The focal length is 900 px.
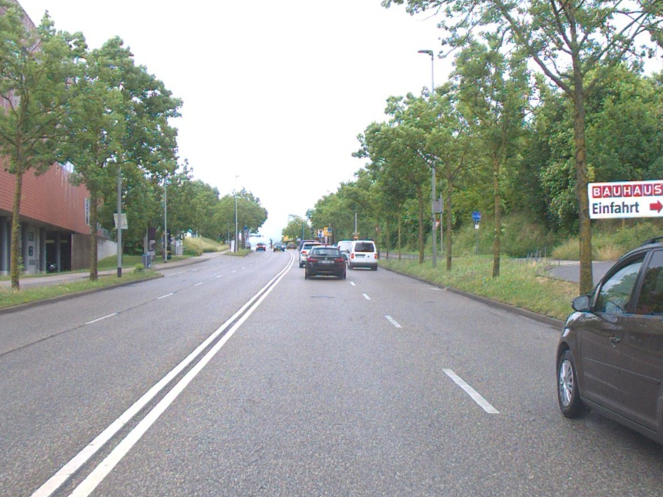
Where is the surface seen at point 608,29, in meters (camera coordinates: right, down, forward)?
(5.96, -4.48, 19.35)

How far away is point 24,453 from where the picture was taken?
682 centimetres

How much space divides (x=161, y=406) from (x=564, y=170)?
4885 centimetres

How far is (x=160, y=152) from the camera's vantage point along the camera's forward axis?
3924 centimetres

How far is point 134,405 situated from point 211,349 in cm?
448

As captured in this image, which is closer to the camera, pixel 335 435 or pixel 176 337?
pixel 335 435

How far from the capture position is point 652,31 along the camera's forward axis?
19.9 metres

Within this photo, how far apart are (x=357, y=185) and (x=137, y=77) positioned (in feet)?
133

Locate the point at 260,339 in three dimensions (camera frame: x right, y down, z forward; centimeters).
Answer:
(-116, 142, 1474)

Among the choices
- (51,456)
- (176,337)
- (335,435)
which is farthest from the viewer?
(176,337)

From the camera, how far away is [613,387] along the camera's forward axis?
7.24m

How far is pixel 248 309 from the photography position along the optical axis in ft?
71.0

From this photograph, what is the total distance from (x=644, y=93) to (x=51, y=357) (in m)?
46.1

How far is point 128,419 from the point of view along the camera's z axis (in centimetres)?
797

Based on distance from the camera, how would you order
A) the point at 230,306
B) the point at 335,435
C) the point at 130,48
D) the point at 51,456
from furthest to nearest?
1. the point at 130,48
2. the point at 230,306
3. the point at 335,435
4. the point at 51,456

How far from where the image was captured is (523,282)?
2514cm

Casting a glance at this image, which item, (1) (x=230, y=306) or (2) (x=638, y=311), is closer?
(2) (x=638, y=311)

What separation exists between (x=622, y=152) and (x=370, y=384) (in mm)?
40853

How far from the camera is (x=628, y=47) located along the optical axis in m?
21.6

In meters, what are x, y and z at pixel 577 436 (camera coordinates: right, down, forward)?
(2.02, 1.47, 7.39)

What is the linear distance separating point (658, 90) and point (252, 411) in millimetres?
49965

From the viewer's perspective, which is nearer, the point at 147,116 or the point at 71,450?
the point at 71,450

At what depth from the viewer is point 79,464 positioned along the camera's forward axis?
640cm
